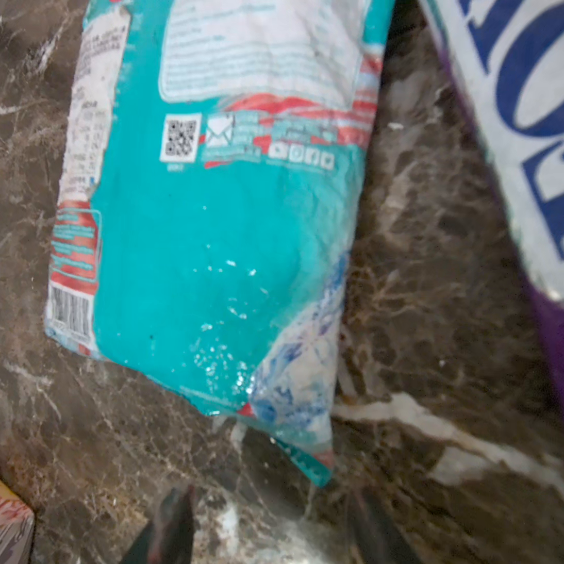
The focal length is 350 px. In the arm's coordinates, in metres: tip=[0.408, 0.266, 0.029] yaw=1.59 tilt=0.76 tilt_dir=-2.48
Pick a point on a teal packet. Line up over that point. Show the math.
Teal packet: pixel (219, 123)
Going straight down, the gripper lands at: (290, 485)
Gap right in the image ≈ 0.000 m
Gap up in the image ≈ 0.092 m
Image right, in the arm's axes = (cos(yaw), sin(yaw)) = (cos(1.59), sin(1.59)) = (-0.019, 1.000)
Image up, in the arm's axes = (-sin(yaw), cos(yaw)) = (-1.000, -0.019)
Move = gap right × image right + gap up × image up = 0.000 × (-0.019, 1.000) + 0.092 × (-1.000, -0.019) = (-0.092, -0.002) m
Target = tip + move = (0.408, 0.266) + (-0.092, -0.002) = (0.316, 0.264) m
Length of the move = √((-0.092)² + (-0.002)²) = 0.092 m
Lined up before the move (within 0.02 m)? 0.092 ≥ 0.02, so no
